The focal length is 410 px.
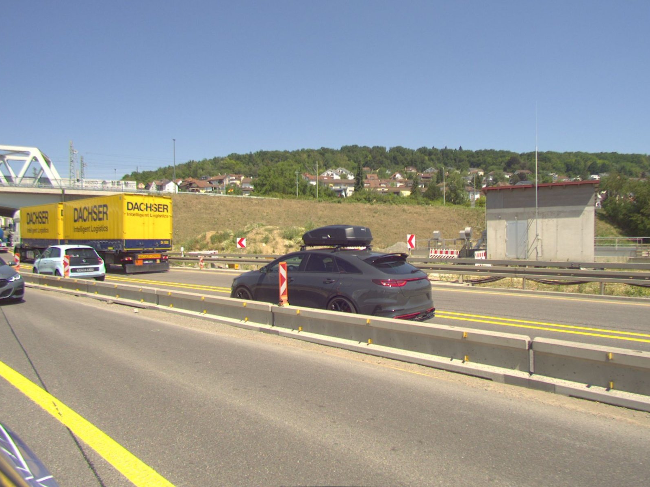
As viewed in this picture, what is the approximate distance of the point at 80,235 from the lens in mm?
23229

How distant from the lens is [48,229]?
26354 millimetres

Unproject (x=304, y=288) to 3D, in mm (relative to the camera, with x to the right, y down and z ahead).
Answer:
(-330, 719, 6652)

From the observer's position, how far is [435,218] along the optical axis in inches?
2795

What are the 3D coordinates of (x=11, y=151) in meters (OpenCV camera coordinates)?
(-51.87, -14.83, 67.99)

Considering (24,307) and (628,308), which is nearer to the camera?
(628,308)

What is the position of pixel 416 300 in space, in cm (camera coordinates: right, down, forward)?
(135, 82, 597)

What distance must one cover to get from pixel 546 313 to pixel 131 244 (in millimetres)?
18121

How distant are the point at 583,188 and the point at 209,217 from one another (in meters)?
46.1

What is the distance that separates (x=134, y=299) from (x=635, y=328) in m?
10.5

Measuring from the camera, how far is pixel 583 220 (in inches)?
878

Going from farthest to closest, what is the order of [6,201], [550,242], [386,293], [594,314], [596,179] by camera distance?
[6,201]
[550,242]
[596,179]
[594,314]
[386,293]

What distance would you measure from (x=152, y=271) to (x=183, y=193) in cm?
4707

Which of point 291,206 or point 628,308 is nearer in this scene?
point 628,308

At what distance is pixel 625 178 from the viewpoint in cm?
7663

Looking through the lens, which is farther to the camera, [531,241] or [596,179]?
[531,241]

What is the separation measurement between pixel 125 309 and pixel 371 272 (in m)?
6.54

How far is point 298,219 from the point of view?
62081 mm

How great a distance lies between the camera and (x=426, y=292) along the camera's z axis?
598cm

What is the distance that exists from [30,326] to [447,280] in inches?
303

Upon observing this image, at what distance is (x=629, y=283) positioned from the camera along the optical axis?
432 inches

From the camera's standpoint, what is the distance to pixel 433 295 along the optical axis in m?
6.02

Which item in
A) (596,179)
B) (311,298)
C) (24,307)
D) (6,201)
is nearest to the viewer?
(311,298)
